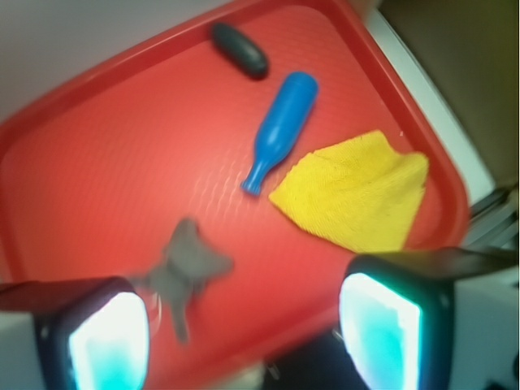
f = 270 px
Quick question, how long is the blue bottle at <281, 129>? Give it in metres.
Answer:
That's around 0.118 m.
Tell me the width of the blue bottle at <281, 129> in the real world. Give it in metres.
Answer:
Maybe 0.033 m.
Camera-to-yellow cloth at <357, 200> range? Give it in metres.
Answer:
The depth is 0.207 m.
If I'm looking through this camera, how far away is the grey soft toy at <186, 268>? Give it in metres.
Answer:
That's 0.214 m.
